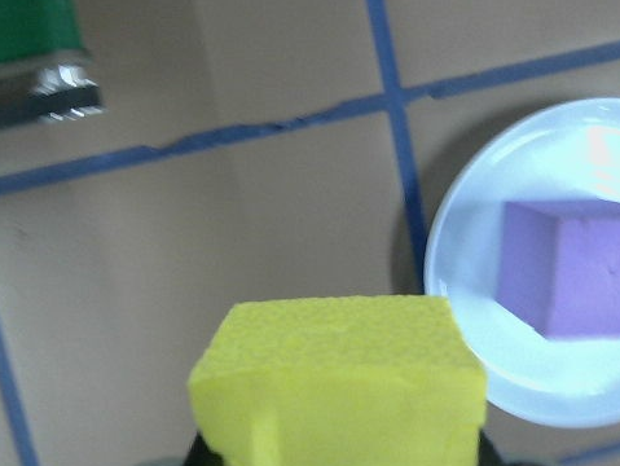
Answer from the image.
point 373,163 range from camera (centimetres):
33.6
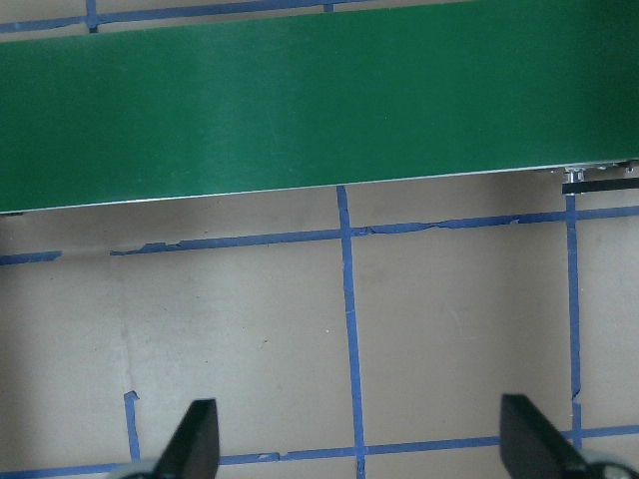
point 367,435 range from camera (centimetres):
51.5
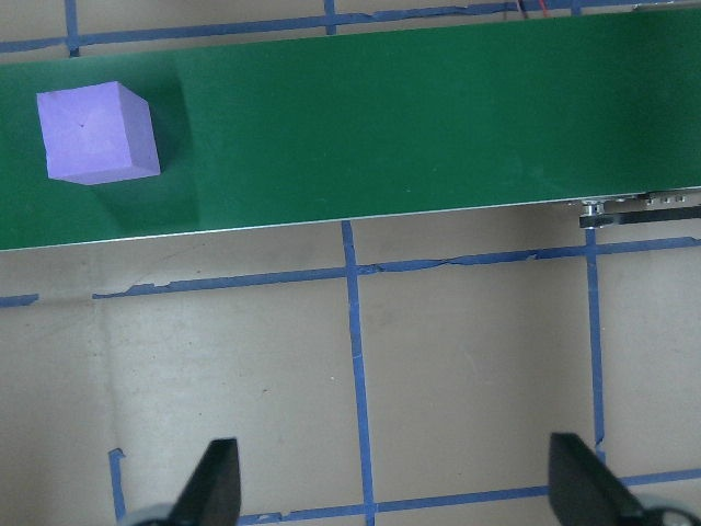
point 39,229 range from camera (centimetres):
41.3
